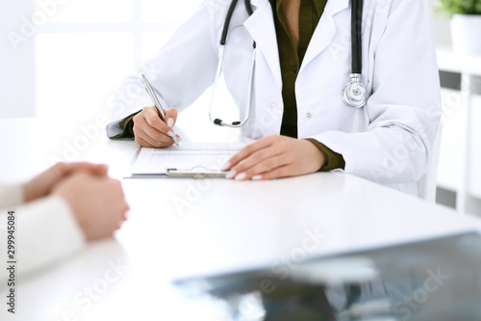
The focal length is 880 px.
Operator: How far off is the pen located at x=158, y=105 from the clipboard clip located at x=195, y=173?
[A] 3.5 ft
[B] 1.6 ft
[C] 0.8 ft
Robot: [C]
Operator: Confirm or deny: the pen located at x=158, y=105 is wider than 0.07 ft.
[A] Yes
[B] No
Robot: [B]
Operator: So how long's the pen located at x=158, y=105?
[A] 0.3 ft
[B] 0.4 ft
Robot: [B]
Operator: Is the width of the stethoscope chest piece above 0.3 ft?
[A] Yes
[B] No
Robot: [B]
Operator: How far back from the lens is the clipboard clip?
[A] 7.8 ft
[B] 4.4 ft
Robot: [B]
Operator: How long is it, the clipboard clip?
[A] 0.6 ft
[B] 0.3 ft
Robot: [B]
